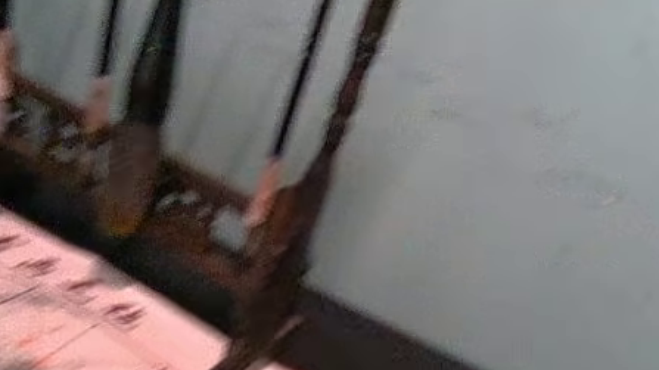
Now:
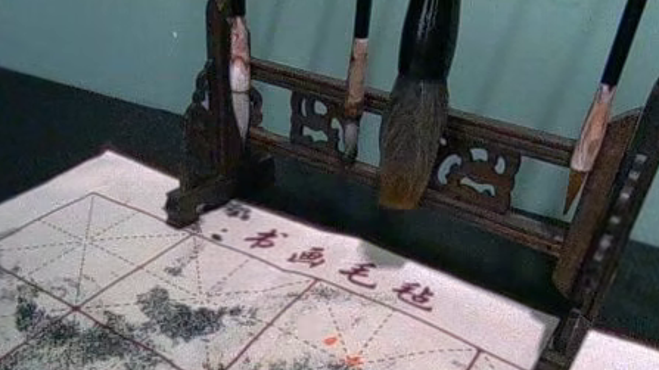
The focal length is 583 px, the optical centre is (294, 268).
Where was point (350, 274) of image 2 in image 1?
[73, 286]
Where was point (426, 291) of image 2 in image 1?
[139, 310]
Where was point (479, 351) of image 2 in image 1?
[163, 367]
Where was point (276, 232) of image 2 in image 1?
[18, 237]
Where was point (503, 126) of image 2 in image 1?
[207, 177]
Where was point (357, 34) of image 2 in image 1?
[102, 72]
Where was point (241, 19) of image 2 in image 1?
[7, 33]
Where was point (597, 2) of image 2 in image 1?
[327, 97]
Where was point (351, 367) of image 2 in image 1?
[34, 368]
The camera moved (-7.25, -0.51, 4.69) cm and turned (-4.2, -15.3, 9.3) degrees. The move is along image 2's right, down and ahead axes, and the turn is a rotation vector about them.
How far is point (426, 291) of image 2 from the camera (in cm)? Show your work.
Same point in image 1: (139, 310)
Lens distortion: small
Without the rotation = (139, 310) rotated by (4.2, 15.3, -9.3) degrees = (303, 278)
Disparity in x = 303 − 426 = -123 px
Pixels from centre = 303 − 294 = 9 px
Depth = (focal length × move right − pixels from centre × move ahead) ÷ disparity = (583 × (-7.25) − 9 × 4.69) ÷ (-123) = (-4226.75 − 42.21) ÷ (-123) = -4268.96 ÷ (-123) = 34.7 cm
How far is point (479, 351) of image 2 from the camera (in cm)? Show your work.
Same point in image 1: (163, 367)
Lens distortion: small
Without the rotation = (163, 367) rotated by (4.2, 15.3, -9.3) degrees = (334, 329)
Disparity in x = 334 − 479 = -145 px
Pixels from centre = 334 − 294 = 40 px
Depth = (focal length × move right − pixels from centre × move ahead) ÷ disparity = (583 × (-7.25) − 40 × 4.69) ÷ (-145) = (-4226.75 − 187.6) ÷ (-145) = -4414.35 ÷ (-145) = 30.4 cm
